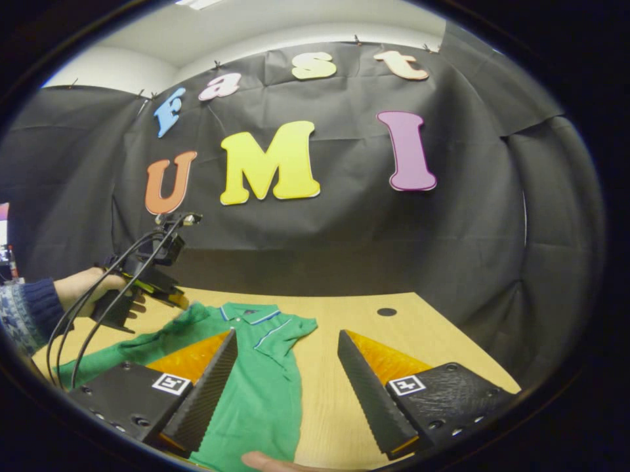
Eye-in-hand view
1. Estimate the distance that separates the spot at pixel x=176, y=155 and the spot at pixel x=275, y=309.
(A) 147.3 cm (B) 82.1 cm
(B)
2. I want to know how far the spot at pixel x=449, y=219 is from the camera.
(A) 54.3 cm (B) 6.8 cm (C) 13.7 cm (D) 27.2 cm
(A)
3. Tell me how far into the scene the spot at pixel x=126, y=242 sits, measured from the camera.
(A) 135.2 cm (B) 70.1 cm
(B)
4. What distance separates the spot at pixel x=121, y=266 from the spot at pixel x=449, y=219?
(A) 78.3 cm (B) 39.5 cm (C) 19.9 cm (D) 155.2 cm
(A)
